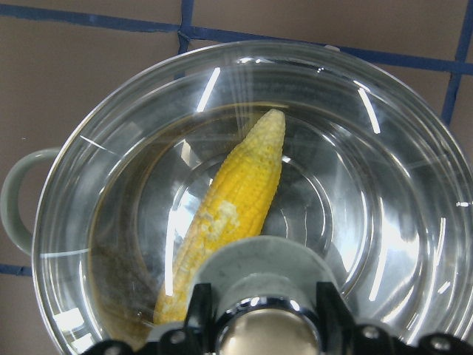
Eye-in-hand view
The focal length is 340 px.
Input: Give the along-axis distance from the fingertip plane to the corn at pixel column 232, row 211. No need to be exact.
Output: 0.07 m
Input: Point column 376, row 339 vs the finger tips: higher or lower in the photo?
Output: Lower
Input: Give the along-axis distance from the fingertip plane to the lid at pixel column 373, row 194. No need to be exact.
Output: 0.10 m
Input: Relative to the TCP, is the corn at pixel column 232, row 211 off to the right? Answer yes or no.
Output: No
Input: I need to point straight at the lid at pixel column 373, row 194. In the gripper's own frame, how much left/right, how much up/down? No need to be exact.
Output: Right 0.09 m / up 0.04 m
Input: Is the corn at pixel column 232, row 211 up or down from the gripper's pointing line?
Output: Up
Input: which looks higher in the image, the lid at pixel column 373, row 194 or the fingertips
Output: The lid at pixel column 373, row 194
